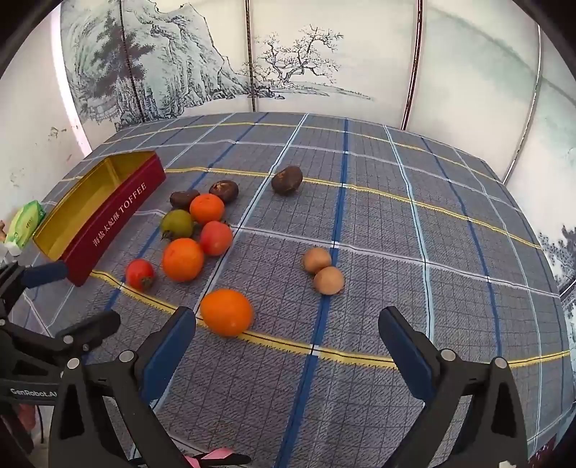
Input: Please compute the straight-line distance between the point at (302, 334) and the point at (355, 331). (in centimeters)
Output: 4.4 centimeters
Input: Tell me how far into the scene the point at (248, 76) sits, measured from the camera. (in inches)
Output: 21.7 inches
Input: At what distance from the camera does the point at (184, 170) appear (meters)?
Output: 0.332 meters
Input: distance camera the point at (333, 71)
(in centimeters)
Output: 48.8 centimeters
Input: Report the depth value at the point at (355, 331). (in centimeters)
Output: 16.4 centimeters
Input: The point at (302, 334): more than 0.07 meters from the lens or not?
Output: yes
